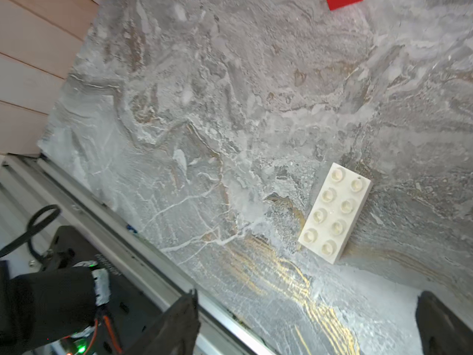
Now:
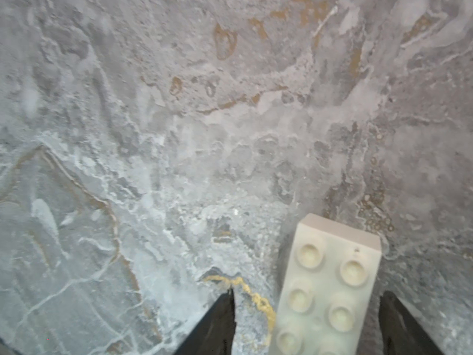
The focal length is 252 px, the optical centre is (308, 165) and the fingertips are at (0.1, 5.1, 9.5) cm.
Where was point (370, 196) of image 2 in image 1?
[363, 160]
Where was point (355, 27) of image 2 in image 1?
[366, 78]
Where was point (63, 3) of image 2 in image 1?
[216, 50]
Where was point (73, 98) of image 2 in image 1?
[211, 97]
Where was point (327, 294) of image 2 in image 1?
[341, 195]
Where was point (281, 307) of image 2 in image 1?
[317, 201]
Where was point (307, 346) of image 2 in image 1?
[327, 219]
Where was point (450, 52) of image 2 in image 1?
[409, 94]
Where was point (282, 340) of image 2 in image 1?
[314, 215]
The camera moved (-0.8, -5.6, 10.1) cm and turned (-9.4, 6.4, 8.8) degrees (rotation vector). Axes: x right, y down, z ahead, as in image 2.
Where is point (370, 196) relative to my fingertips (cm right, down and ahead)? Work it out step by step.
Match in image 1: (363, 160)
Lens distortion: small
With the camera's turn undone = (363, 160) rotated by (9.4, -6.4, -8.8) degrees = (330, 112)
Disparity in y = 112 − 196 = -84 px
Pixels from centre = 112 − 165 = -53 px
Depth = (focal length × move down − pixels from centre × move ahead) / disparity = (252 × (-5.6) − (-53) × 10.1) / (-84) = (-1411.2 − (-535.3)) / (-84) = -875.9 / (-84) = 10.4 cm
Right of the camera = (x − centre x) × depth / focal length = (370 − 308) × 10.4 / 252 = 2.6 cm
Down from the camera = (y − centre y) × depth / focal length = (196 − 165) × 10.4 / 252 = 1.3 cm
From the fingertips = (right, down, depth) − fingertips = (2.6, 1.3, 10.4) − (0.1, 5.1, 9.5) = (2.5, -3.8, 0.9) cm
Between the fingers? no
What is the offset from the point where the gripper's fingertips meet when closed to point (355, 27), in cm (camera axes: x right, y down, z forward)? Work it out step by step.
Match in image 1: (366, 78)
Lens distortion: small
With the camera's turn undone = (366, 78) rotated by (9.4, -6.4, -8.8) degrees = (322, 24)
Disparity in x = 322 − 355 = -33 px
Pixels from centre = 322 − 308 = 14 px
Depth = (focal length × move right − pixels from centre × move ahead) / disparity = (252 × (-0.8) − 14 × 10.1) / (-33) = (-201.6 − 141.4) / (-33) = -343 / (-33) = 10.4 cm
Right of the camera ≈ 2.0 cm
Down from the camera ≈ -5.3 cm
From the fingertips = (right, down, depth) − fingertips = (2.0, -5.3, 10.4) − (0.1, 5.1, 9.5) = (1.9, -10.4, 0.9) cm
Between the fingers? no
